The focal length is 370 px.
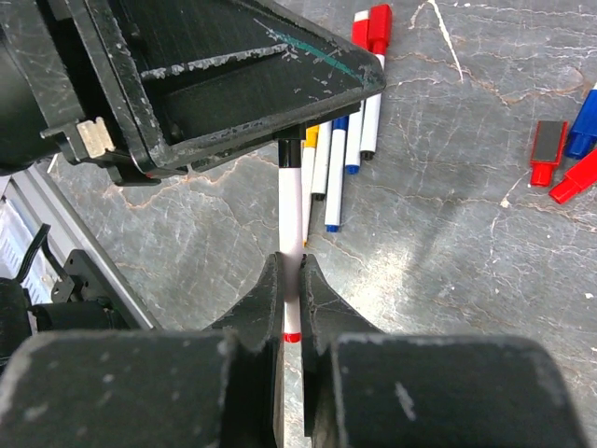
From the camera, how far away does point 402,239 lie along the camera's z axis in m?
0.23

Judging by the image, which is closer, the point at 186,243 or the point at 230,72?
the point at 230,72

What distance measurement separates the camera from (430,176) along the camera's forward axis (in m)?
0.23

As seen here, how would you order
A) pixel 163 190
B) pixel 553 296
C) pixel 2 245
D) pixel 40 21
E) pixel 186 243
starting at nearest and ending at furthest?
pixel 40 21
pixel 553 296
pixel 186 243
pixel 163 190
pixel 2 245

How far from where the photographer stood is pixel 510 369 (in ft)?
0.11

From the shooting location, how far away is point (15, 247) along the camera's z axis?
0.47 metres

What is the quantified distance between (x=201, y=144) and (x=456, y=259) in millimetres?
168

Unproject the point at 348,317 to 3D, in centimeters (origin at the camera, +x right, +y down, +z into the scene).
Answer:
(1.2, 2.1, 8.4)

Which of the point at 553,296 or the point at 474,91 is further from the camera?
the point at 474,91

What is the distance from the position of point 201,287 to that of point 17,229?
0.34 metres

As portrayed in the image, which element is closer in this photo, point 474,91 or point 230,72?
point 230,72

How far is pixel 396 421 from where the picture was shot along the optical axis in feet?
0.10

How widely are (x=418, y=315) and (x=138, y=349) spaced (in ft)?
0.69

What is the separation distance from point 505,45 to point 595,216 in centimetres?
11.0

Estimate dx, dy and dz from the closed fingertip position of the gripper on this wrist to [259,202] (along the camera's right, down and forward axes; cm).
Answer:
(-2.9, -3.5, 14.0)

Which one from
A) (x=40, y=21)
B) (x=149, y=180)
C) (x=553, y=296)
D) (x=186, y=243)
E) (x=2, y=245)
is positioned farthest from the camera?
(x=2, y=245)

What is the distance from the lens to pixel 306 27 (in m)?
0.12

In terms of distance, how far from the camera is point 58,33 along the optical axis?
0.10m

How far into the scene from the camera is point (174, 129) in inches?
4.23

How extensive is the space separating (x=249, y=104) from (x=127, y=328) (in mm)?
295

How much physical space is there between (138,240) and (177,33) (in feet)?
0.94

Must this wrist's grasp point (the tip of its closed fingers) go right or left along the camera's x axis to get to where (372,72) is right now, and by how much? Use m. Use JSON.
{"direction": "right", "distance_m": 0.028}

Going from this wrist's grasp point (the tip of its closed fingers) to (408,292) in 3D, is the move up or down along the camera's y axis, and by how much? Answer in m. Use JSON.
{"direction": "down", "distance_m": 0.025}

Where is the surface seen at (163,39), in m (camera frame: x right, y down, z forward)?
(-0.041, -0.056, 0.109)

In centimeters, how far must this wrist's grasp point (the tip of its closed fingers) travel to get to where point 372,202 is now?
11.1

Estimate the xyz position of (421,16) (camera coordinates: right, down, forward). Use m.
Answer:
(0.082, -0.139, 0.241)

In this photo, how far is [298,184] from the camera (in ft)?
0.46
